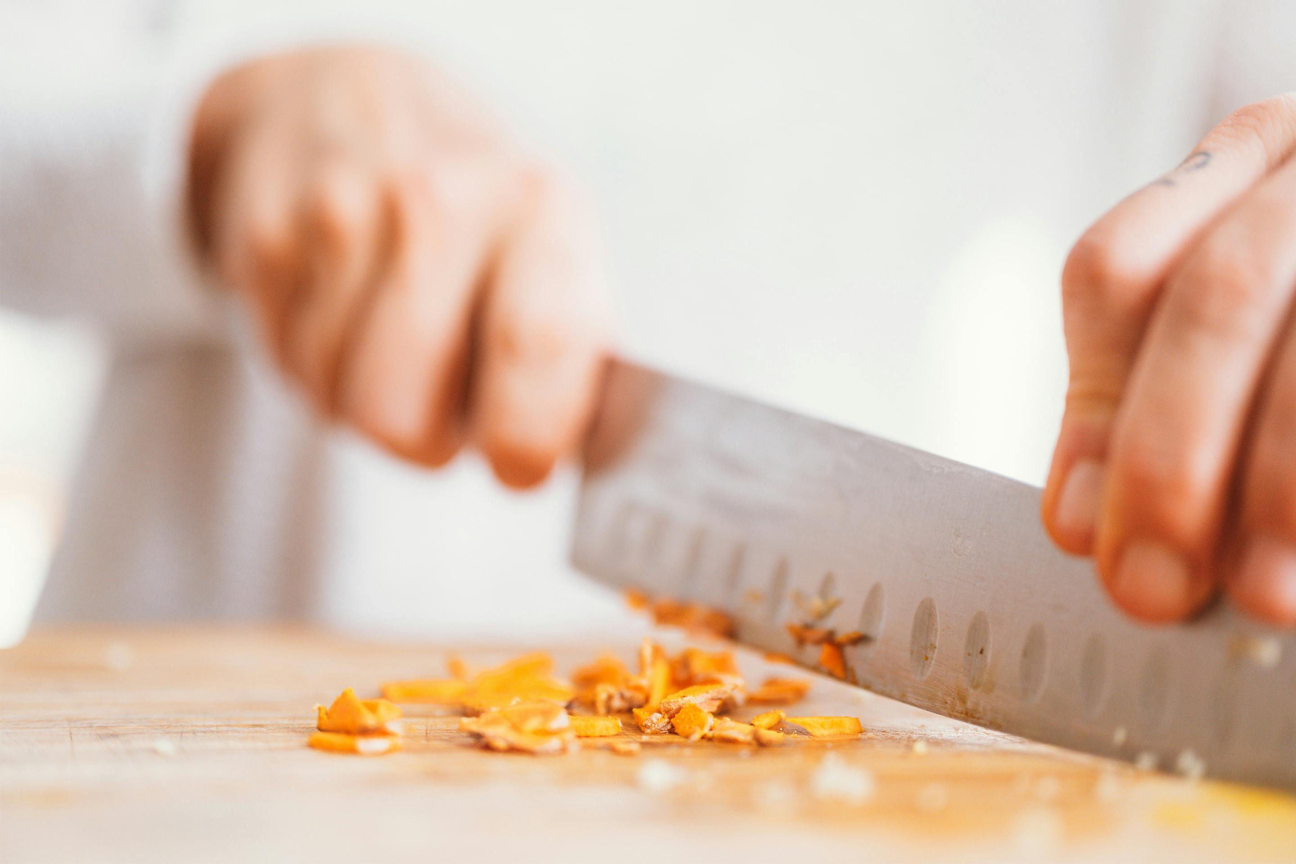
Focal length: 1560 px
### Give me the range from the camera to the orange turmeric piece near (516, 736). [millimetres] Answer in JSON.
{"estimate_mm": 252}

